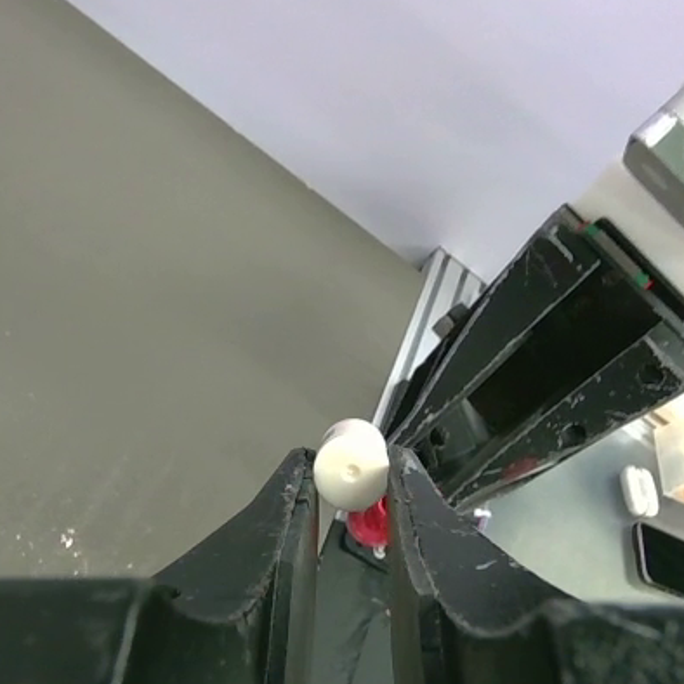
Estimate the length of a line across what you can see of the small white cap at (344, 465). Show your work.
Real size ≈ 1.4 cm
Opposite edges: (315, 465), (388, 465)
Apparent size = 388 - 315 = 73 px
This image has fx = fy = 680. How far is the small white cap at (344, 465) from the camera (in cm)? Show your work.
Distance = focal length · real size / apparent size = 680 · 1.4 / 73 = 13.0 cm
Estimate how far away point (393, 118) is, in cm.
71.5
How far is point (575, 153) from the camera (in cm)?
68.9
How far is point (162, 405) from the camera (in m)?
0.556
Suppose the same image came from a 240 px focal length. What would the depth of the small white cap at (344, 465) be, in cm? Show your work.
Distance = focal length · real size / apparent size = 240 · 1.4 / 73 = 4.6 cm
